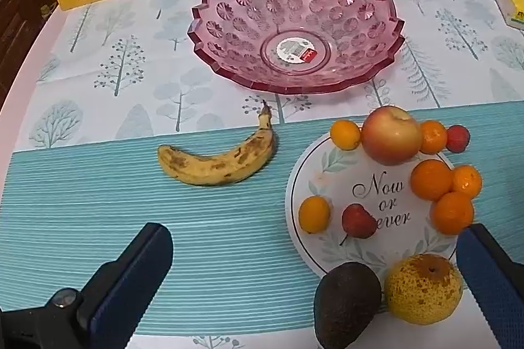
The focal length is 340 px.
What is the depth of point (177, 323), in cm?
26.6
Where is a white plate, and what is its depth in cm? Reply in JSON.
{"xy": [357, 198], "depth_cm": 35.2}
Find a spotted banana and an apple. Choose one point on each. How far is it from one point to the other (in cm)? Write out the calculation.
Spotted banana: pixel (219, 170), depth ≈ 33.0 cm
Apple: pixel (391, 135), depth ≈ 33.4 cm
Offset in the image plane ≈ 17.6 cm
Depth offset = 33.4 − 33.0 = 0.4 cm
Total distance = √(offset in the image plane² + depth offset²) = √(17.6² + 0.4²) = 17.6 cm
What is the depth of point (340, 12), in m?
0.487
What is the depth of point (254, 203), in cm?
34.2
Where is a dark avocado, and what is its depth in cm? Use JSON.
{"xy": [346, 305], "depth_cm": 24.4}
